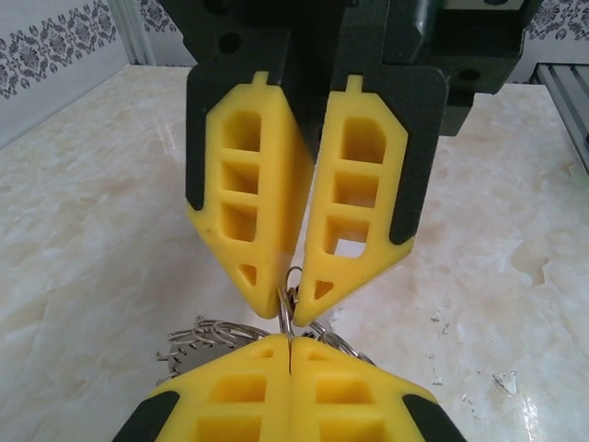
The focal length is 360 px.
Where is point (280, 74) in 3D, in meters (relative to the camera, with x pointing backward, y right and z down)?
(-0.088, -0.002, -0.037)

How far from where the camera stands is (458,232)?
0.319 m

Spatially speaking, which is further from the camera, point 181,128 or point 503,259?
point 181,128

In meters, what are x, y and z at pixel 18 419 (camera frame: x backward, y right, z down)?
(-0.231, -0.174, 0.126)

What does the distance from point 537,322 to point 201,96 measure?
0.273m

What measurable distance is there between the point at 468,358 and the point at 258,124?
223mm

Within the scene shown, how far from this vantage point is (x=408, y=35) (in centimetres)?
7.9

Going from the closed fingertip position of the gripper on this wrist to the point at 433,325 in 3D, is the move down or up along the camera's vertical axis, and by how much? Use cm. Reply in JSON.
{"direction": "down", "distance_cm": 3.8}

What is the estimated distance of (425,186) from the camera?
8.2cm

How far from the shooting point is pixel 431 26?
0.264 ft

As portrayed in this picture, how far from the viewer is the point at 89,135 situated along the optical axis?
1.626 feet

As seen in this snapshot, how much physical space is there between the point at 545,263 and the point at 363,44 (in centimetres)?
28.9

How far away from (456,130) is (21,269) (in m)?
0.368

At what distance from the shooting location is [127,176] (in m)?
0.420

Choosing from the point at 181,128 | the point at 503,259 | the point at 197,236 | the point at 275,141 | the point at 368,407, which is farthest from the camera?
the point at 181,128

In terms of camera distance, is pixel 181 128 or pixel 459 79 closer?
pixel 459 79

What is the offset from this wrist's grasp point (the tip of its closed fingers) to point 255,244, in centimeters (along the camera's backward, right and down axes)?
(-0.3, -1.0, -2.9)

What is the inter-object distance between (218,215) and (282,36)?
0.159ft

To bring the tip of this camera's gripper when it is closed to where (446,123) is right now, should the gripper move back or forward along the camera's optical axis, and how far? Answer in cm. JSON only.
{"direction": "forward", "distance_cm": 3.3}

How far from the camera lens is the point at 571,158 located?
382 millimetres

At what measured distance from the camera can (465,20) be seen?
96 millimetres

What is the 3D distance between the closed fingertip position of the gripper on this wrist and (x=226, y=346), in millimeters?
38

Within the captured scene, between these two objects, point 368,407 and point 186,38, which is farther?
point 186,38

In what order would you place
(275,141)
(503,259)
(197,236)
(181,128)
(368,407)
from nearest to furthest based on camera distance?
(368,407) → (275,141) → (503,259) → (197,236) → (181,128)

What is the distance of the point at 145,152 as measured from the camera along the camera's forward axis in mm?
455

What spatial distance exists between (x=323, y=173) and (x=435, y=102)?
0.096 ft

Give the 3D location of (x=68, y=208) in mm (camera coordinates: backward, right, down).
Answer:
(-384, -235, -17)
